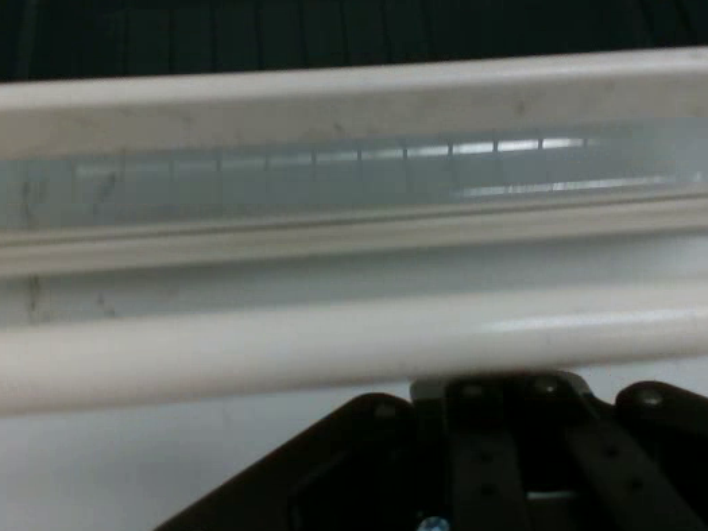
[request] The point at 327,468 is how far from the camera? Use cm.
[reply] 12.4
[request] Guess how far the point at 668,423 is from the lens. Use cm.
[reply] 13.5
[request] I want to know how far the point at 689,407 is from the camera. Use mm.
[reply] 140
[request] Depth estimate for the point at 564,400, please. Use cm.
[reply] 13.9
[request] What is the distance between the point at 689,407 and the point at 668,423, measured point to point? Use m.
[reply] 0.007
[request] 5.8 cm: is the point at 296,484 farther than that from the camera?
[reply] Yep
